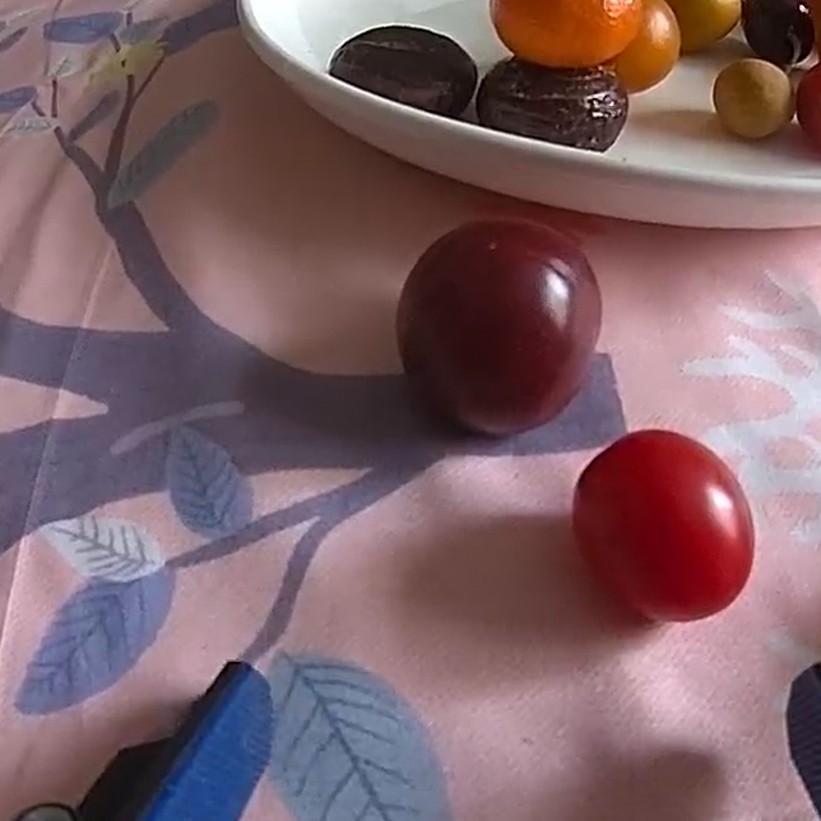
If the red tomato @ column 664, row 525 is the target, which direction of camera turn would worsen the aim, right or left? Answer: left
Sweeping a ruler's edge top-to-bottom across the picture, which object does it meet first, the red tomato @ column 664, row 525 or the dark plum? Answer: the dark plum
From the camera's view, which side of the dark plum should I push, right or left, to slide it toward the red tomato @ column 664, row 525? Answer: left
